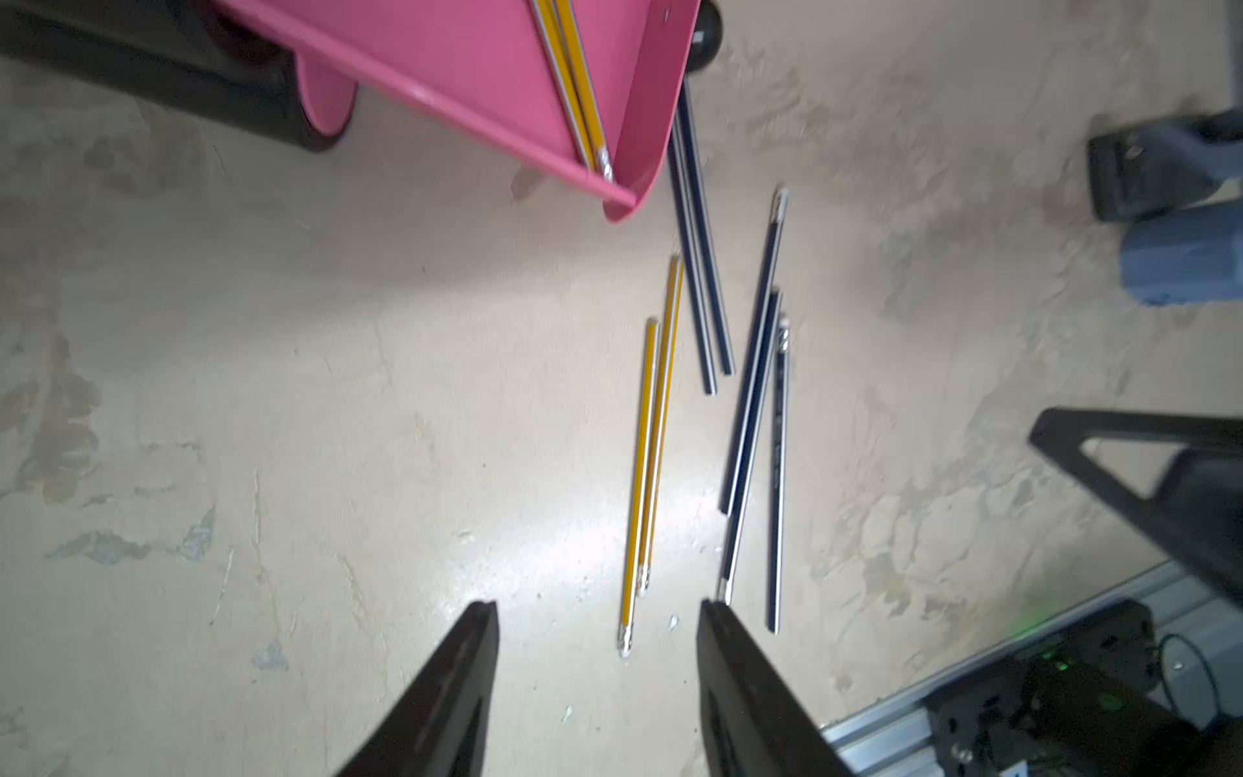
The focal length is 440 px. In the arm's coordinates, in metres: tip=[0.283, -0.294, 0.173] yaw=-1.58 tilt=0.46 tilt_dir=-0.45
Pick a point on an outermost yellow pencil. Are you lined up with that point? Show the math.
Outermost yellow pencil: pixel (571, 39)
Where the gripper would land: (550, 460)
Offset right in the image ≈ 0.007 m
Offset up in the image ≈ 0.181 m
Image right, in the arm's axes = (cos(yaw), sin(yaw)) = (cos(-1.58), sin(-1.58)) = (-0.009, -1.000)
Image up, in the arm's axes = (-sin(yaw), cos(yaw)) = (1.000, -0.009)
Move = offset right × image right + offset up × image up = 0.007 × (-0.009, -1.000) + 0.181 × (1.000, -0.009) = (0.181, -0.009) m
New position = tip + move = (0.283, -0.294) + (0.181, -0.009) = (0.464, -0.303) m
Distance to move = √(0.181² + (-0.009)²) = 0.181 m
Lined up (within 0.02 m)? 0.181 ≥ 0.02, so no
